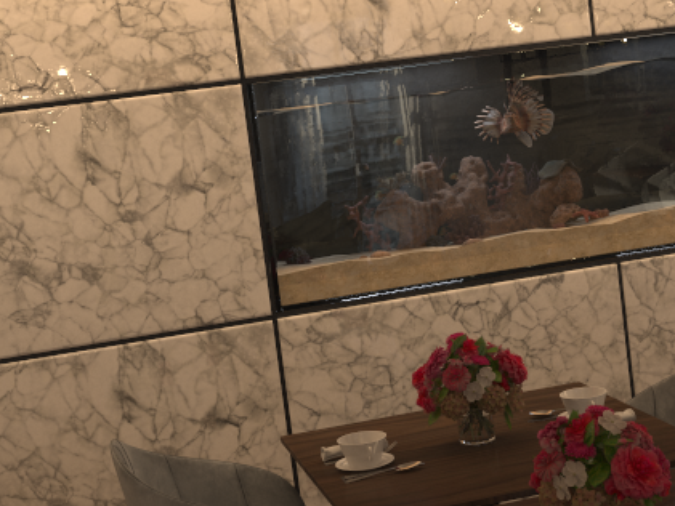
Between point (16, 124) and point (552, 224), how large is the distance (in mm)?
1845

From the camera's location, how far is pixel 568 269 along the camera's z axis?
196 inches

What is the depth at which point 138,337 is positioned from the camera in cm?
467

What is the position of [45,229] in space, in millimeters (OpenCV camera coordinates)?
(-928, -76, 4566)

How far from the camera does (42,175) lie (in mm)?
4550

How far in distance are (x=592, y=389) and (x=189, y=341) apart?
150cm

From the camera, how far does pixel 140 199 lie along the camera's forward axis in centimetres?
462

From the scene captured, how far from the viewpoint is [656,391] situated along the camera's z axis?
4.04m

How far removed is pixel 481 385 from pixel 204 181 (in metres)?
1.49

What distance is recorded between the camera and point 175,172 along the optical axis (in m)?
4.64

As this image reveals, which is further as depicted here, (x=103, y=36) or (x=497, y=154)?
(x=497, y=154)

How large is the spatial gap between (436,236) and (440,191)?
6.1 inches

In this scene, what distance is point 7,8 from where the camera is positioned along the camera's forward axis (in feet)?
14.7

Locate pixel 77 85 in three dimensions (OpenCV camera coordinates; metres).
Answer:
(-0.83, -0.54, 4.55)

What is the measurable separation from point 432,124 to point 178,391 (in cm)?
124

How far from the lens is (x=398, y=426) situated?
3908mm

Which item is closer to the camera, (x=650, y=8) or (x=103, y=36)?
(x=103, y=36)

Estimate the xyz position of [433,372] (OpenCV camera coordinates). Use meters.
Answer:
(0.24, 0.30, 3.56)

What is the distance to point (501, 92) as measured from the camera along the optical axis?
4.87 meters

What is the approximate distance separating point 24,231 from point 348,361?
1.15 meters
